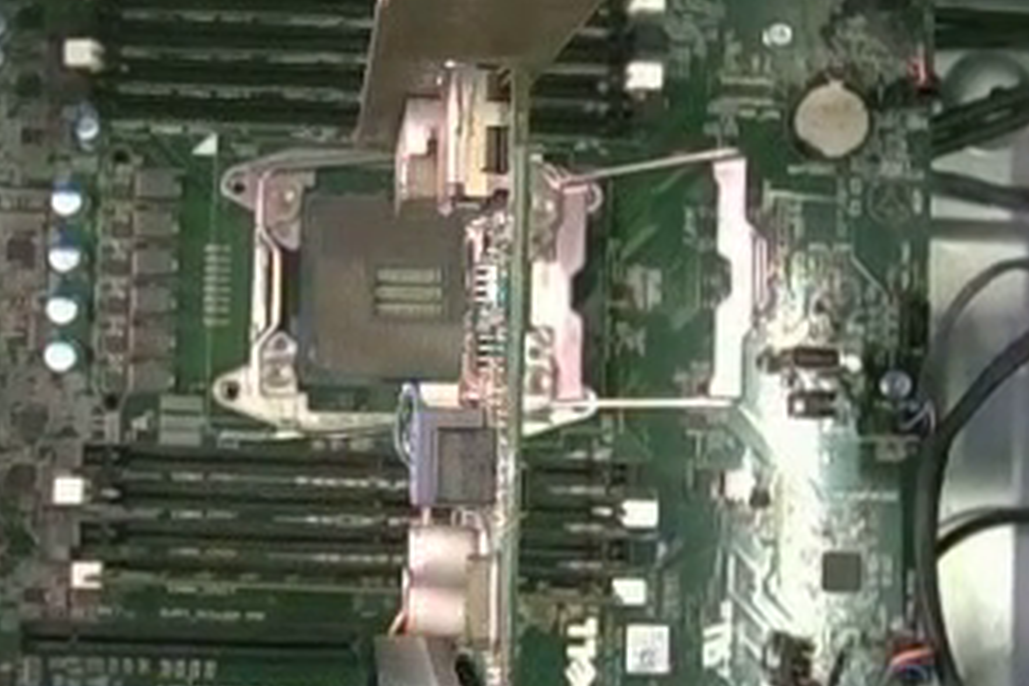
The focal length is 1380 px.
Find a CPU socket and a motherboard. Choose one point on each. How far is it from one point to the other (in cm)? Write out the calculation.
CPU socket: at (355, 271), depth ≈ 37.2 cm
Motherboard: at (138, 365), depth ≈ 37.1 cm
Gap across the image ≈ 6.4 cm
Depth gap = 37.2 - 37.1 = 0.1 cm
Total distance = sqrt(gap across the image^2 + depth gap^2) = sqrt(6.4^2 + 0.1^2) = 6.4 cm
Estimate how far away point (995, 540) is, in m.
0.389
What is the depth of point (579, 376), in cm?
36.2
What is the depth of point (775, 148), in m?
0.376
